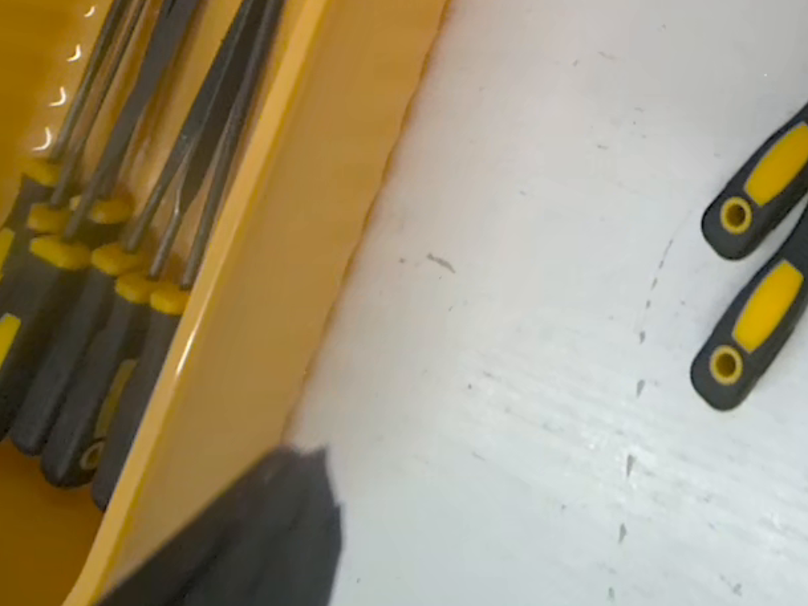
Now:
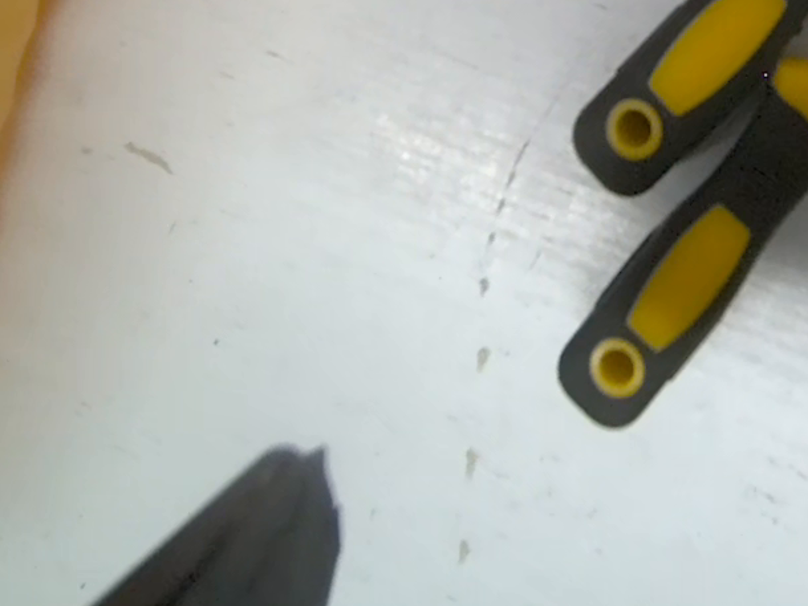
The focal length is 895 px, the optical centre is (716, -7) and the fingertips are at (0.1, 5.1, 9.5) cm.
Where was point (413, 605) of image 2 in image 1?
[586, 579]
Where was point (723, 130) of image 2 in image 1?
[787, 218]
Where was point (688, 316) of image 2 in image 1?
[769, 329]
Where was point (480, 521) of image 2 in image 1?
[634, 510]
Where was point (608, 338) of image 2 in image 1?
[720, 346]
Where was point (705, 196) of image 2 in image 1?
[777, 257]
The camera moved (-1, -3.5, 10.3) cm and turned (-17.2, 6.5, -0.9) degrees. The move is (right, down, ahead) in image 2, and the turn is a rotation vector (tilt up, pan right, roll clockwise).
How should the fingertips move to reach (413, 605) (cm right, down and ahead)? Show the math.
Same point in image 1: (586, 579)
Lens distortion: small
Without the rotation = (586, 579) rotated by (17.2, -6.5, 0.9) degrees = (498, 255)
Disparity in y = 255 - 605 = -350 px
Pixels from centre = 255 - (-7) = 262 px
Depth = (focal length * move down - pixels from centre * move ahead) / disparity = (895 * (-3.5) - 262 * 10.3) / (-350) = (-3132.5 - 2698.6) / (-350) = -5831.1 / (-350) = 16.7 cm
Right of the camera ~ -5.7 cm
Down from the camera ~ 10.7 cm
From the fingertips = (right, down, depth) - fingertips = (-5.7, 10.7, 16.7) - (0.1, 5.1, 9.5) = (-5.8, 5.6, 7.2) cm
Between the fingers? no
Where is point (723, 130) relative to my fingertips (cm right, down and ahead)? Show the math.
Same point in image 1: (787, 218)
Lens distortion: small, but non-square pixels can throw off triangulation
Depth ~ 13.9 cm
Right of the camera = (x - centre x) * depth / focal length = (723 - 716) * 13.9 / 895 = 0.1 cm
Down from the camera = (y - centre y) * depth / focal length = (130 - (-7)) * 13.9 / 895 = 2.1 cm
From the fingertips = (right, down, depth) - fingertips = (0.1, 2.1, 13.9) - (0.1, 5.1, 9.5) = (0.0, -3.0, 4.4) cm
Between the fingers? no
